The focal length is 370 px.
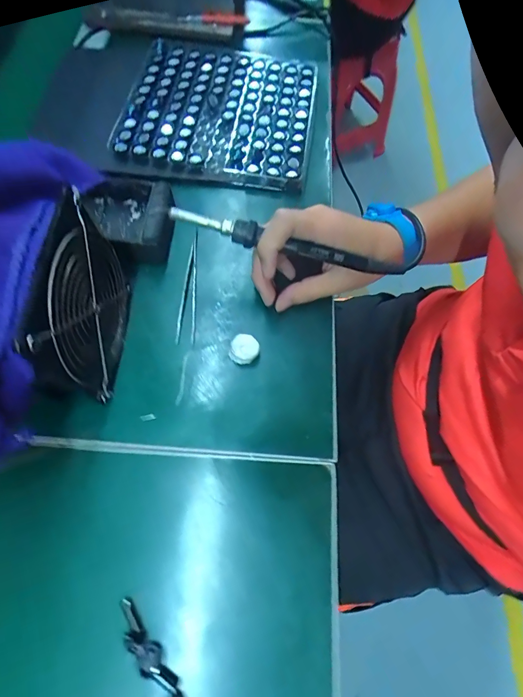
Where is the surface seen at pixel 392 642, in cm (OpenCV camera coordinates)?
(25.0, 56.3, 71.3)

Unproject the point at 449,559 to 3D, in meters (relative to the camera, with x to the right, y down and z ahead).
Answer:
(0.222, 0.249, 0.438)

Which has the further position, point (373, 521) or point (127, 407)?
point (373, 521)

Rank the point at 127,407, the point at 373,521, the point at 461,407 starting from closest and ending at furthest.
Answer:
the point at 127,407 → the point at 461,407 → the point at 373,521

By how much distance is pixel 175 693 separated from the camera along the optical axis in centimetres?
23.5

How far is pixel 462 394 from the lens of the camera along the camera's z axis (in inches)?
13.79

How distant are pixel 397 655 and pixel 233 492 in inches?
26.84

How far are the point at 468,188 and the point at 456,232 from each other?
60 mm

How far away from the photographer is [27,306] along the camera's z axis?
21.7 cm

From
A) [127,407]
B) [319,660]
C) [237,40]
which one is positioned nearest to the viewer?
[319,660]

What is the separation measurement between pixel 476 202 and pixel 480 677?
2.807 ft

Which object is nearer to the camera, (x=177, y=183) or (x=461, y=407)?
(x=461, y=407)

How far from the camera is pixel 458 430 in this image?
34.5cm

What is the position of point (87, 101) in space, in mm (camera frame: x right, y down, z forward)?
(-197, -279, 421)

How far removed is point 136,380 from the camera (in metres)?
0.320

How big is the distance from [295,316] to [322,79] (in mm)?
338

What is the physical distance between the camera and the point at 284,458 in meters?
0.297

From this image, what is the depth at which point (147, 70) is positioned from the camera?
45.2 centimetres

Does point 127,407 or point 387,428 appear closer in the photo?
point 127,407

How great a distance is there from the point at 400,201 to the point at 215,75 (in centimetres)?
133.6

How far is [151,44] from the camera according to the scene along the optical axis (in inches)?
18.33

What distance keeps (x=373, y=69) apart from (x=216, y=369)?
1.213m

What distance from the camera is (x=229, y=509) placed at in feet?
0.952
